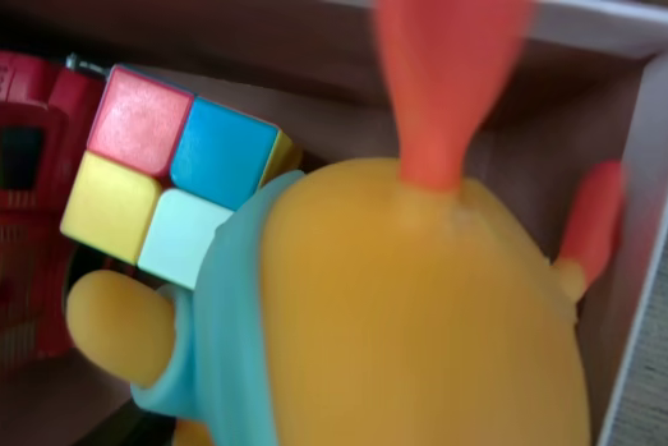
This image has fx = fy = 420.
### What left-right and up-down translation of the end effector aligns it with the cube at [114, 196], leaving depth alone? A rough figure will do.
Left 5 centimetres, up 3 centimetres.

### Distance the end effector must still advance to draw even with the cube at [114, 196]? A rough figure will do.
3 centimetres.

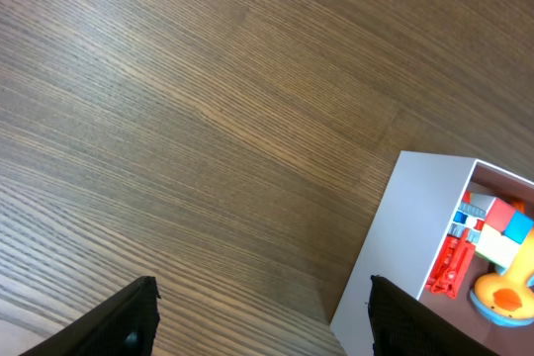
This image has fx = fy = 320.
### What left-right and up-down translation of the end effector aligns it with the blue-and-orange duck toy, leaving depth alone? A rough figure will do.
Right 23 centimetres, down 17 centimetres.

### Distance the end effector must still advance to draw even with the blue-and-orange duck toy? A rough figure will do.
16 centimetres.

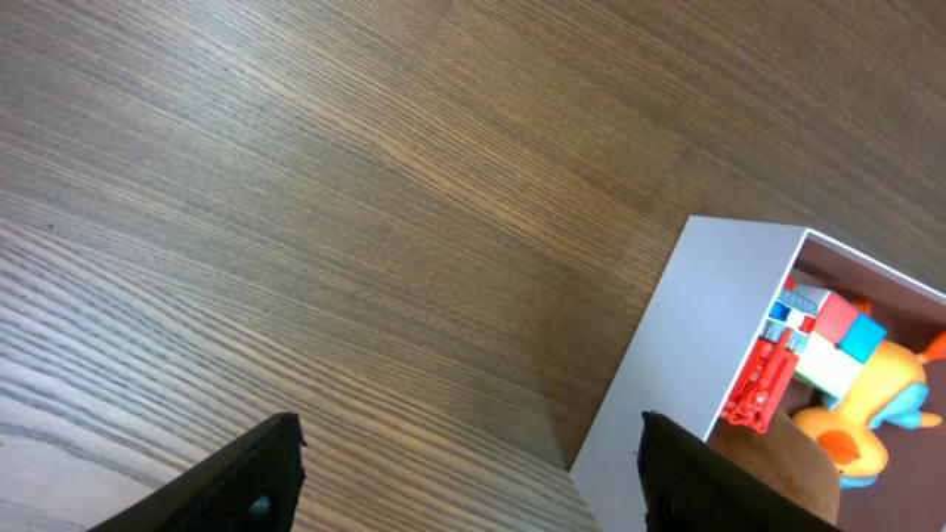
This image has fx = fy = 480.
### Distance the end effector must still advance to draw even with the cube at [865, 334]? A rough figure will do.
16 centimetres.

